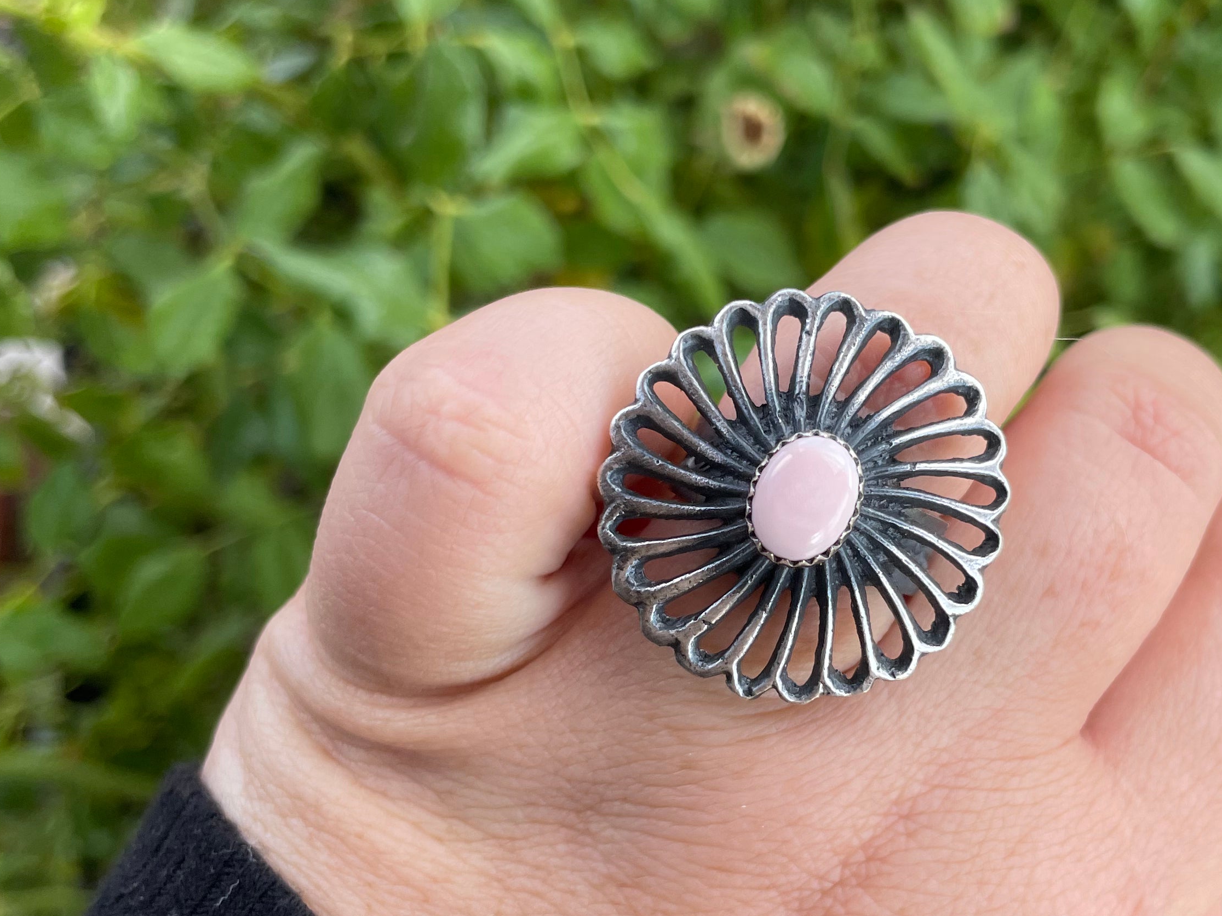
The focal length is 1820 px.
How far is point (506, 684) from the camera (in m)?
0.168
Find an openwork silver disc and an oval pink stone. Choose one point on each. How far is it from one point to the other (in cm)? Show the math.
Openwork silver disc: pixel (735, 444), depth ≈ 15.5 cm
Oval pink stone: pixel (806, 497), depth ≈ 15.3 cm
Offset in the image plane ≈ 0.8 cm
Depth offset = 15.5 - 15.3 = 0.2 cm
Total distance = sqrt(offset in the image plane^2 + depth offset^2) = sqrt(0.8^2 + 0.2^2) = 0.8 cm
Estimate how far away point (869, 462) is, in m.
0.159
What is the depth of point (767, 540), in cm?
15.5
